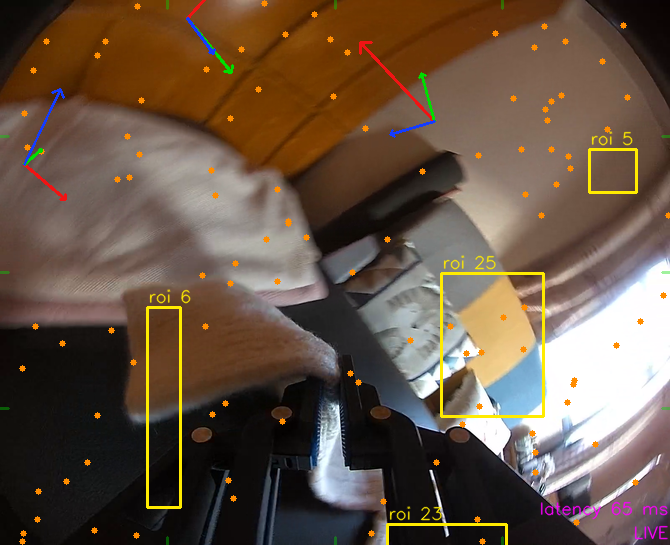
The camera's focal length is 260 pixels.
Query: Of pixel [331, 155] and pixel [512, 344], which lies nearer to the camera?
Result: pixel [512, 344]
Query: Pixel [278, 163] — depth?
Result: 96.9 centimeters
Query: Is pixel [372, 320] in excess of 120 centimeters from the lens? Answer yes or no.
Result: no
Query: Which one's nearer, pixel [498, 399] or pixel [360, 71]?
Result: pixel [360, 71]
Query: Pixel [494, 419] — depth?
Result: 84.4 centimeters
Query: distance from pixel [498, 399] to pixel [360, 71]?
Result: 144.5 centimeters
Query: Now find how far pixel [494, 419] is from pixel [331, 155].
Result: 143.4 centimeters
